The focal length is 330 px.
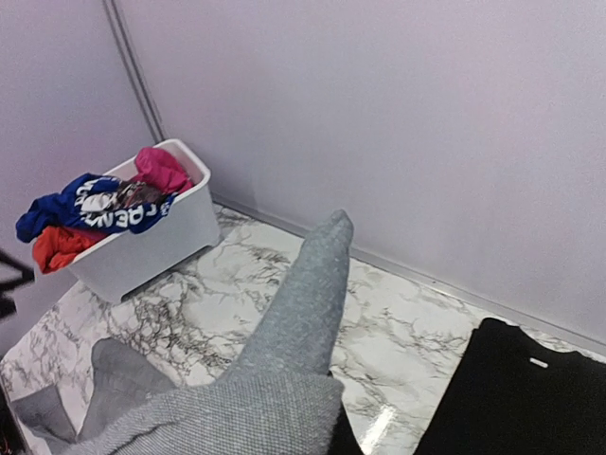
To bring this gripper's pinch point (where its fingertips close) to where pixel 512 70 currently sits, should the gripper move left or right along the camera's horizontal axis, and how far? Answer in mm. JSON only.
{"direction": "right", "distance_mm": 232}

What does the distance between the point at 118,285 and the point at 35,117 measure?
1.372 ft

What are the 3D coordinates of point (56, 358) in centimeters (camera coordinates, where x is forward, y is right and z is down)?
(52.3, -50.5, 28.2)

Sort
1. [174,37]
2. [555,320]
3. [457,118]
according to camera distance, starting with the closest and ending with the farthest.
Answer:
[457,118] → [555,320] → [174,37]

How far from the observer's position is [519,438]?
11.95 inches

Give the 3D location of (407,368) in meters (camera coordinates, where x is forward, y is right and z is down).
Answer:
(0.437, 0.168, 0.213)

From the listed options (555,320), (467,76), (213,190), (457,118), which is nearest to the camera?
(467,76)

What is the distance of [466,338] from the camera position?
0.448 m

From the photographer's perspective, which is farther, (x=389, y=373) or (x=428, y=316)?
(x=428, y=316)

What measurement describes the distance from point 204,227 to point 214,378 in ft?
0.968

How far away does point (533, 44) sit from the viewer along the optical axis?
0.772ft

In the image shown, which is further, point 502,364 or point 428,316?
point 428,316

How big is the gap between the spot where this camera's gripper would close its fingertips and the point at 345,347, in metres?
0.419

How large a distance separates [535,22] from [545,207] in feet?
0.754

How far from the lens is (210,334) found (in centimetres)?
53.6

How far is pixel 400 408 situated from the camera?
1.297 feet

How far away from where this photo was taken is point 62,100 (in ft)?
1.866

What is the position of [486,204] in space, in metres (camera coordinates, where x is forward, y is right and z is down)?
(0.397, 0.263, -0.029)

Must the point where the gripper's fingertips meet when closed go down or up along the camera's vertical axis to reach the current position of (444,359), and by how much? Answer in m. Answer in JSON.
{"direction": "down", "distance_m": 0.152}

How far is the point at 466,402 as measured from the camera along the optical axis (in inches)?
14.39

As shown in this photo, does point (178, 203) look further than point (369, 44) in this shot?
Yes

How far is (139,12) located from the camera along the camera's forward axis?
55.0cm

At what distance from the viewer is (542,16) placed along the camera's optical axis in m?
0.211

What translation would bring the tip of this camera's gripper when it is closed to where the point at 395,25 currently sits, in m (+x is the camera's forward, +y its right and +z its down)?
(0.225, 0.115, -0.284)

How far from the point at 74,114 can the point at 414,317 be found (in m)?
0.823

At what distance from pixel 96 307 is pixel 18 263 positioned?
15.04 inches

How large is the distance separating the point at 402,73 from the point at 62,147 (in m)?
0.715
